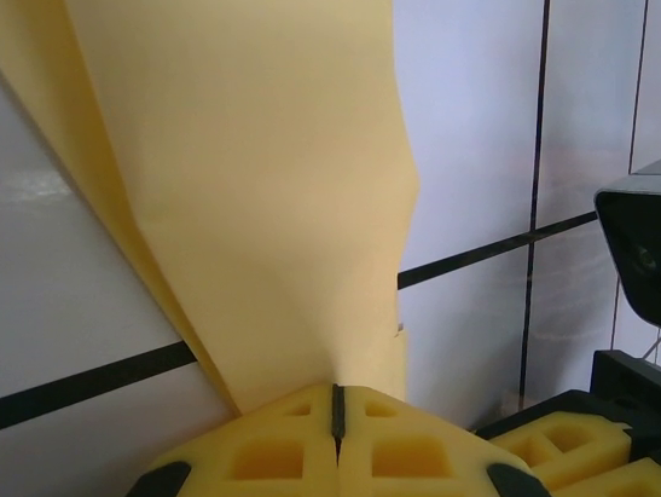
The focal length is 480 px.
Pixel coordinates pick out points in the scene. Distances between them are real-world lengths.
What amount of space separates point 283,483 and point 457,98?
9.2cm

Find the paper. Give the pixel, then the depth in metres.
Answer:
(261, 160), 0.075 metres

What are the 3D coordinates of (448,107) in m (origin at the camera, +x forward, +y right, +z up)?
(0.112, 0.028, 0.033)

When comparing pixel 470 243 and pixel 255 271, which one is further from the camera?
pixel 470 243

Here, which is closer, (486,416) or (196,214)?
(196,214)

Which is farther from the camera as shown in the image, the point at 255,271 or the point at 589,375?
the point at 589,375

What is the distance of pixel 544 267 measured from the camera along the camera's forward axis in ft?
0.538

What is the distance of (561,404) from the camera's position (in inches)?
5.48

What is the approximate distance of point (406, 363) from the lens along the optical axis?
115mm

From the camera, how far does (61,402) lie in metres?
0.062

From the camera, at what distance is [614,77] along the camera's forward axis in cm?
18.6

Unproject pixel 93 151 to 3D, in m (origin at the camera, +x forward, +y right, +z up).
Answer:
(0.060, -0.030, 0.012)

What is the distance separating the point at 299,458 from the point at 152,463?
0.021 meters

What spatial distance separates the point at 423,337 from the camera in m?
0.118

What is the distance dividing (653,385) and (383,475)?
106mm

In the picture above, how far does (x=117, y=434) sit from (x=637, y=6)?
0.780 feet

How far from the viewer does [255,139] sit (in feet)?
0.243

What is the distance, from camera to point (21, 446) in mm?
60
